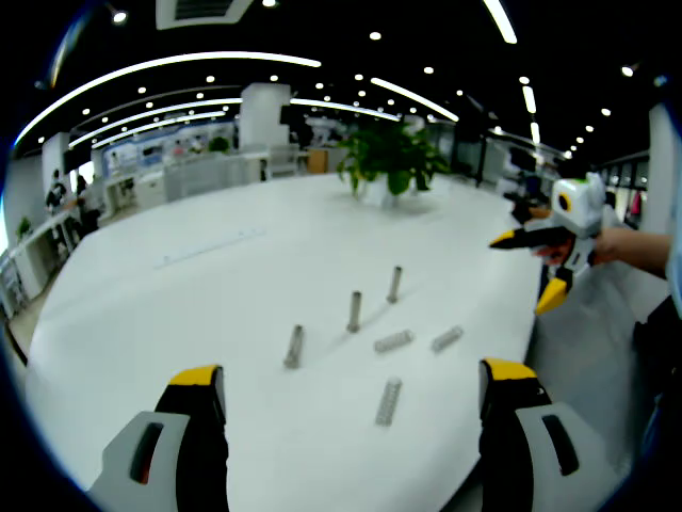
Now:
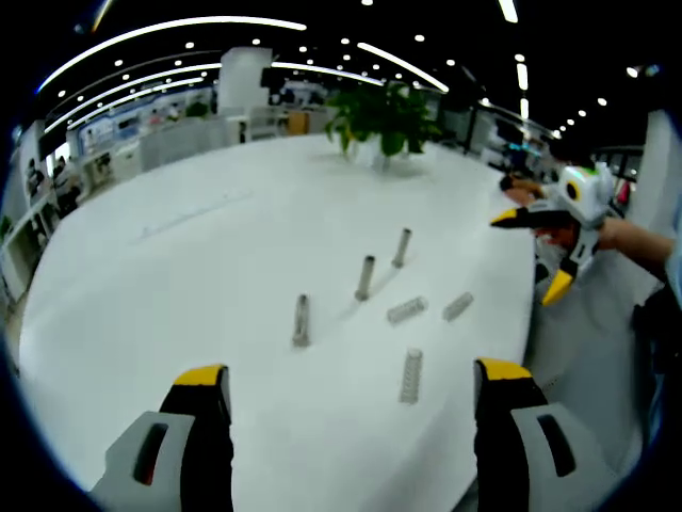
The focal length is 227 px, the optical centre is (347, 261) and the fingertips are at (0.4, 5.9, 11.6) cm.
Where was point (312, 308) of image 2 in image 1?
[306, 337]
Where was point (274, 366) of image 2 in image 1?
[266, 384]
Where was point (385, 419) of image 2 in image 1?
[363, 440]
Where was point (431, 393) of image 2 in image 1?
[407, 418]
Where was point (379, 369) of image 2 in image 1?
[360, 394]
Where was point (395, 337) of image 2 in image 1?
[380, 366]
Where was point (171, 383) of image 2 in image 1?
[166, 384]
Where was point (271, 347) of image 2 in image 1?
[264, 367]
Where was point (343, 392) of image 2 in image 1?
[324, 411]
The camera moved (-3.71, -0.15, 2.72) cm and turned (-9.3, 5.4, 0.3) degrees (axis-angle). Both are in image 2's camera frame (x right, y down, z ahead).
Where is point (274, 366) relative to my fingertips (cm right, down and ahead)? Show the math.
Same point in image 1: (266, 384)
Lens distortion: too large to triangulate
Depth by eye ≈ 18.5 cm
Right of the camera ≈ -6.7 cm
Down from the camera ≈ 9.6 cm
Offset = (right, down, depth) - fingertips = (-6.7, 9.6, 18.5) - (0.4, 5.9, 11.6) = (-7.1, 3.7, 6.9) cm
Is that point where the fingertips would close? no
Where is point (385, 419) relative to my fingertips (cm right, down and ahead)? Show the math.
Same point in image 1: (363, 440)
Lens distortion: too large to triangulate
Depth by eye ≈ 15.7 cm
Right of the camera ≈ 3.2 cm
Down from the camera ≈ 13.4 cm
Offset = (right, down, depth) - fingertips = (3.2, 13.4, 15.7) - (0.4, 5.9, 11.6) = (2.8, 7.5, 4.1) cm
Is that point where the fingertips would close? no
